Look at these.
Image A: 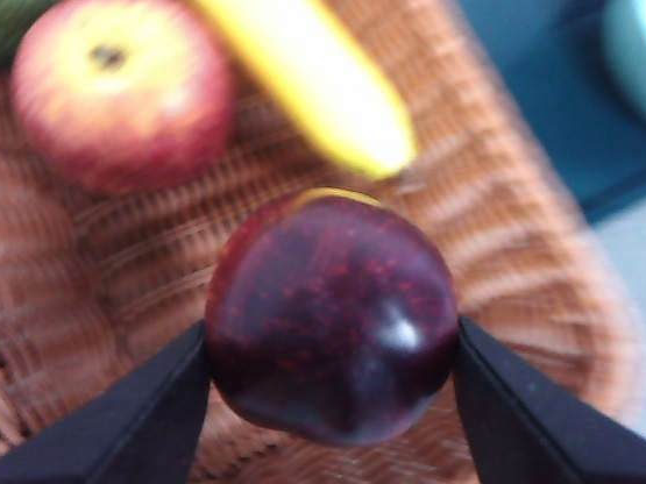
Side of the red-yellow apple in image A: left.
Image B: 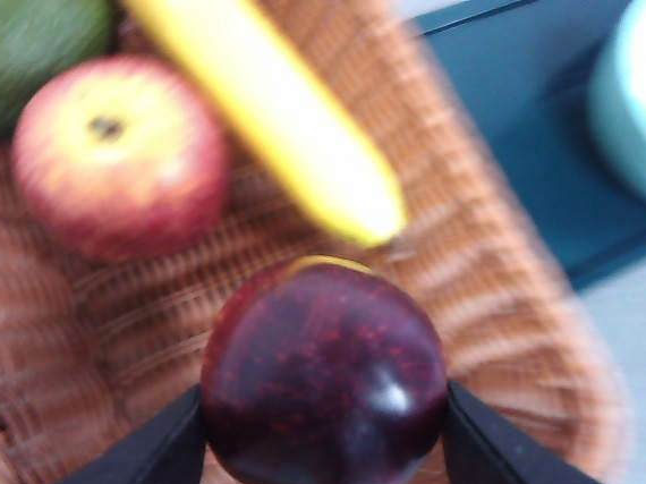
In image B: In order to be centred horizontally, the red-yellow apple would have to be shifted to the right.
